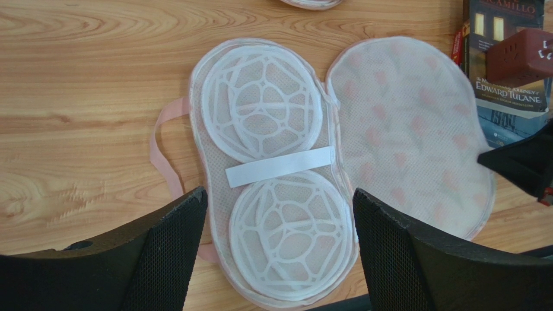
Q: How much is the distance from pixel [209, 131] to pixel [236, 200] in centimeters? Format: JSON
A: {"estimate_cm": 8.8}
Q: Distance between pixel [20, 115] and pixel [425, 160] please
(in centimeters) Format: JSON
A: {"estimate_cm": 49.7}
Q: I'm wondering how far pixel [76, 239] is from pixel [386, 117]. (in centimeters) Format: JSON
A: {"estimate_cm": 40.9}
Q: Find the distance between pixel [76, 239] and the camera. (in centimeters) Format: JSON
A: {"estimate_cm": 29.2}
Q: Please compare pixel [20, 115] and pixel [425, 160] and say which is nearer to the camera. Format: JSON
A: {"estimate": "pixel [20, 115]"}
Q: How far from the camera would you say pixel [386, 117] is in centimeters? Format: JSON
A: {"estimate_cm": 40.0}
